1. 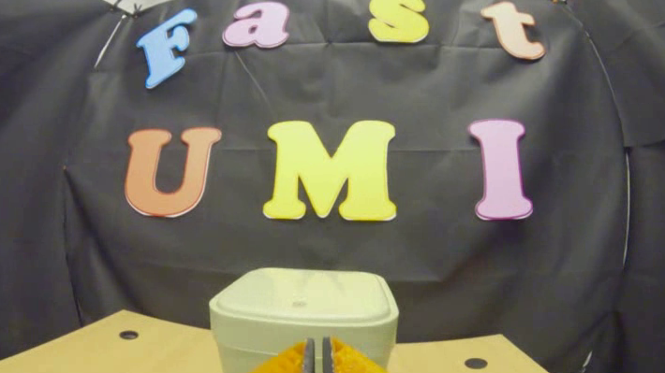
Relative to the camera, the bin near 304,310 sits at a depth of 27.7 centimetres.
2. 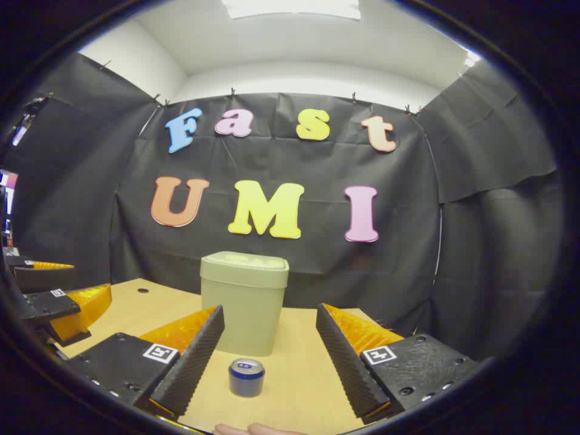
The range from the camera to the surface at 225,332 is 37.6 centimetres.
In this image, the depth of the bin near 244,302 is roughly 38.5 centimetres.
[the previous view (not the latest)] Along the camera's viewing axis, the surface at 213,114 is 84.4 centimetres out.
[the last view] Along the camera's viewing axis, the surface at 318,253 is 89.2 centimetres out.
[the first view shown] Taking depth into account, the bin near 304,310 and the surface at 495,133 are 72.4 centimetres apart.
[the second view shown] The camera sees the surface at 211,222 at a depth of 90.9 centimetres.
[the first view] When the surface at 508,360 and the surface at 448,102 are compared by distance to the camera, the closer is the surface at 508,360.
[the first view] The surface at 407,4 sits 82.0 centimetres from the camera.
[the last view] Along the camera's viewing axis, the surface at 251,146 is 101.7 centimetres out.
